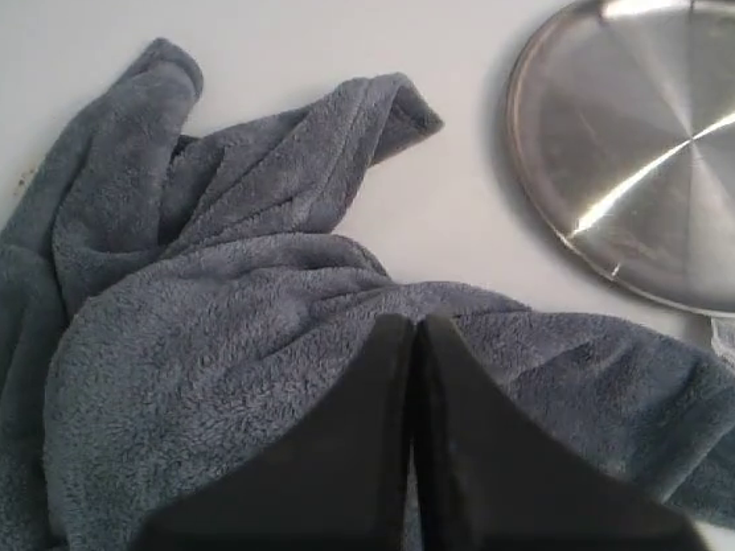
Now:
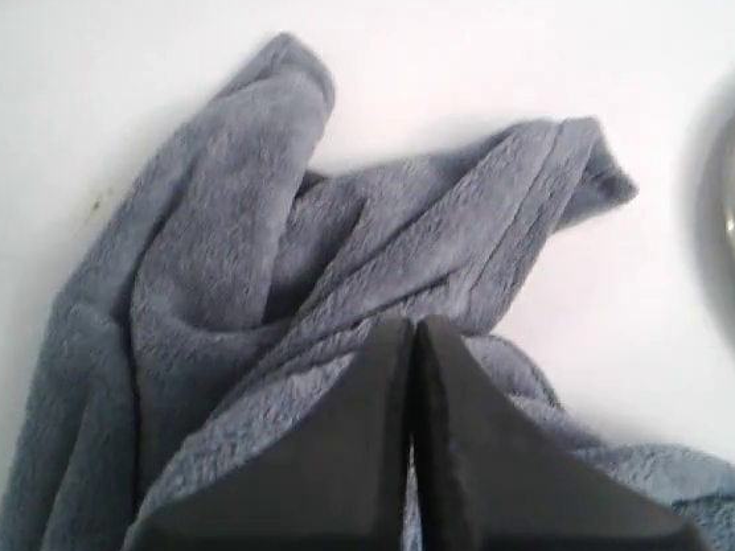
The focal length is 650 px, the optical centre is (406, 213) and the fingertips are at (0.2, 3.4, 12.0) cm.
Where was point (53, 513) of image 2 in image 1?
[7, 382]
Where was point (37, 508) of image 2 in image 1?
out of view
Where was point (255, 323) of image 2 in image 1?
[149, 245]
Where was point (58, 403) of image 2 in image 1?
[3, 311]
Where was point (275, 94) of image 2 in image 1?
[149, 82]
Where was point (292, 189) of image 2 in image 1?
[169, 148]
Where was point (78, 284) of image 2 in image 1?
[10, 233]
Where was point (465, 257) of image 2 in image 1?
[308, 181]
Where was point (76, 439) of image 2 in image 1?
[20, 333]
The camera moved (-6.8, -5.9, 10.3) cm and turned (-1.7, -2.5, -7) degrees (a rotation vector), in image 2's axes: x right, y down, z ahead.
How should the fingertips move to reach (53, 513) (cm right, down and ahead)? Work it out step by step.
In image 1: (7, 382)
Lens distortion: small
Without the rotation = (7, 382) rotated by (1.7, 2.5, 7) degrees = (32, 311)
Disparity in y = 311 - 513 = -202 px
Pixels from centre = 311 - 213 = 98 px
Depth = (focal length * move down - pixels from centre * move ahead) / disparity = (650 * (-5.9) - 98 * 10.3) / (-202) = (-3835 - 1009.4) / (-202) = -4844.4 / (-202) = 24.0 cm
Right of the camera: about -12.9 cm
Down from the camera: about 11.0 cm
Offset = (right, down, depth) - fingertips = (-12.9, 11.0, 24.0) - (0.2, 3.4, 12.0) = (-13.1, 7.6, 12.0) cm
Would the fingertips close on that exact spot? no
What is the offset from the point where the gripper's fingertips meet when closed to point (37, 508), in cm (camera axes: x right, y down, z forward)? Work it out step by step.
In image 1: out of view, so can't triangulate
Depth: about 25.3 cm
Right of the camera: about -14.2 cm
Down from the camera: about 11.4 cm
Offset = (right, down, depth) - fingertips = (-14.2, 11.4, 25.3) - (0.2, 3.4, 12.0) = (-14.4, 8.0, 13.3) cm
Would the fingertips close on that exact spot? no
